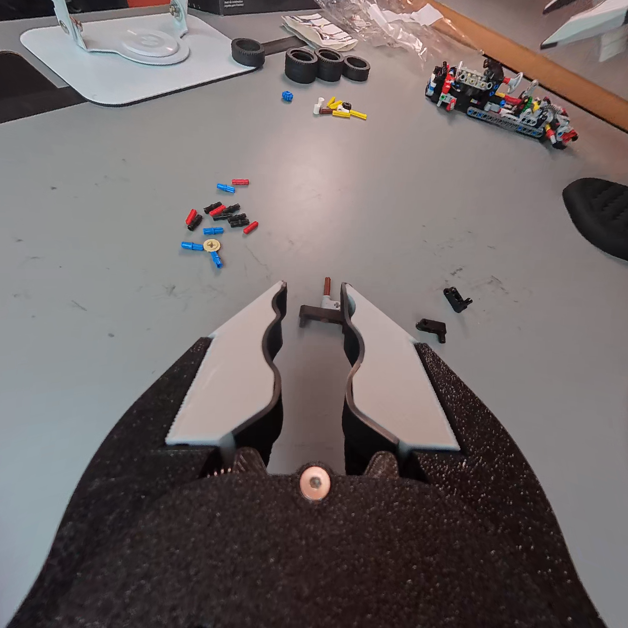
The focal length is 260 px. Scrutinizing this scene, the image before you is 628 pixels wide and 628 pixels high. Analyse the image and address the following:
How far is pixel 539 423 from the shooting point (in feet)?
0.64

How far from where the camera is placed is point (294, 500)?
0.162 feet

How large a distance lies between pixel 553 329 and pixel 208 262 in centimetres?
30.6

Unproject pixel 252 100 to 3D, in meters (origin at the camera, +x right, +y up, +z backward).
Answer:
(-0.074, 0.259, -0.321)

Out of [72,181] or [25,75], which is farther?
[25,75]

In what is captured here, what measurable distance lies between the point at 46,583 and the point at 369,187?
1.047 ft

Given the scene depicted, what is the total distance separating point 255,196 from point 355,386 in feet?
0.74

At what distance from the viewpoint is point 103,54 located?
0.990ft

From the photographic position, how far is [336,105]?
1.124 ft

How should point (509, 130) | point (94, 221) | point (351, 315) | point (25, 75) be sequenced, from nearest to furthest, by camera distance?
point (351, 315)
point (94, 221)
point (25, 75)
point (509, 130)

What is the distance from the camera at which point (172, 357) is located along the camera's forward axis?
0.561 feet

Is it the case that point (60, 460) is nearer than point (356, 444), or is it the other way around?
point (356, 444)

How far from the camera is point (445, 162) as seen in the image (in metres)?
0.33

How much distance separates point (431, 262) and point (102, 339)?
0.879 feet

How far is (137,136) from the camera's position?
0.26 meters

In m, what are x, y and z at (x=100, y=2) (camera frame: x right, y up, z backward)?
(-1.076, 1.570, -1.328)

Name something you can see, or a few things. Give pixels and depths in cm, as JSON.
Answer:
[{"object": "small black-and-brown subassembly", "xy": [322, 311], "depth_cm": 19.7}]

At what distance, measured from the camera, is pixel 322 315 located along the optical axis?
0.20 metres
